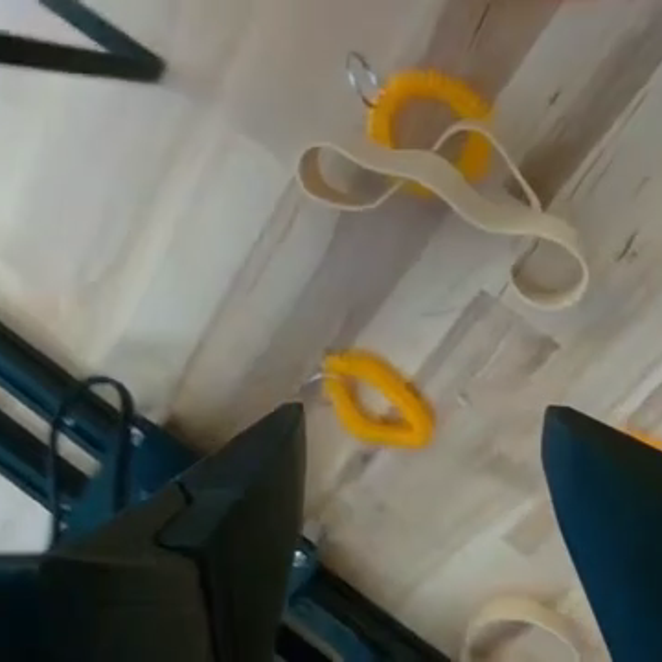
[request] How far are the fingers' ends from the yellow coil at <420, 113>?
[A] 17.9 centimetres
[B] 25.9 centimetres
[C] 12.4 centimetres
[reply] A
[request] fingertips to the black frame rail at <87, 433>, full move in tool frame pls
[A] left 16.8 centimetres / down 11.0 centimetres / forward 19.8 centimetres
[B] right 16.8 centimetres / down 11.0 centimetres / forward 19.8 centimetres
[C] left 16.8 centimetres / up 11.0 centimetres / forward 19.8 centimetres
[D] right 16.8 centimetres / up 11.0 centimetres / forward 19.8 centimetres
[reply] A
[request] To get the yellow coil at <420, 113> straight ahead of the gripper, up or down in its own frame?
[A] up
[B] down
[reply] A
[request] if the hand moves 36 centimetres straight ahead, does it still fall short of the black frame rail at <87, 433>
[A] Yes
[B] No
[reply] B
